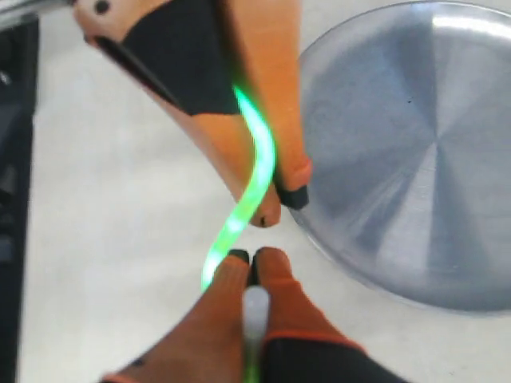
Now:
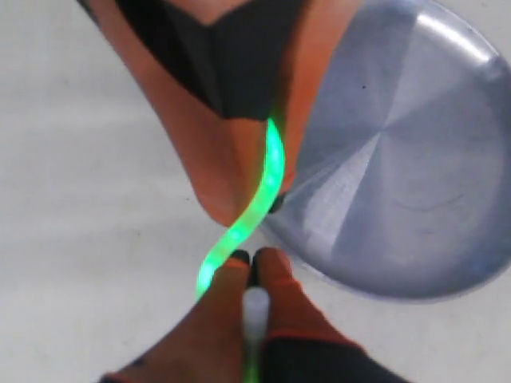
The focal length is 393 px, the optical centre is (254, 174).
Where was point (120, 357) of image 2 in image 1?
hidden
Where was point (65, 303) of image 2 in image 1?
[149, 325]
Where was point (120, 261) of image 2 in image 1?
[191, 284]
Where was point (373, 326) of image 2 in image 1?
[450, 335]
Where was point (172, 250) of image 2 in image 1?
hidden
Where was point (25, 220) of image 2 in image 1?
[114, 255]
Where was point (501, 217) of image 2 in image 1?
out of view
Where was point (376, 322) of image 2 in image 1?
[453, 330]
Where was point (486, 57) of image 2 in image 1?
out of view
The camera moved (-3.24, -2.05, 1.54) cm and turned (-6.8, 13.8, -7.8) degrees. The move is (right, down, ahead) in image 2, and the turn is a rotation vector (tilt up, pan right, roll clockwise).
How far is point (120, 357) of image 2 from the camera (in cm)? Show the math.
Match in image 1: hidden, so can't triangulate
Depth by eye ≈ 23.2 cm
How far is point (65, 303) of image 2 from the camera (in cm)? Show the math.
Match in image 1: (149, 325)
Lens distortion: small
Corrected for the turn = (149, 325) rotated by (6.8, -13.8, 7.8) degrees = (26, 263)
Disparity in y = 263 - 303 = -40 px
Pixels from centre = 263 - 174 = 89 px
Depth = (focal length × move down - pixels from centre × move ahead) / disparity = (393 × (-2.05) - 89 × 1.54) / (-40) = (-805.65 - 137.06) / (-40) = -942.71 / (-40) = 23.6 cm
